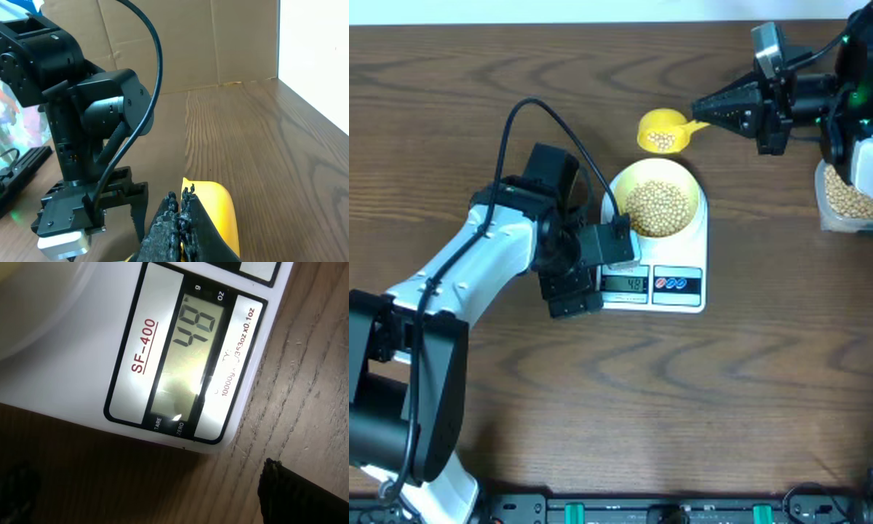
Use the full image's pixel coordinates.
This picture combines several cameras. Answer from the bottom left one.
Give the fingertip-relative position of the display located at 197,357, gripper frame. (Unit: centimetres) 2.1 centimeters to the right; 4.1 centimeters up; 2.8 centimeters forward
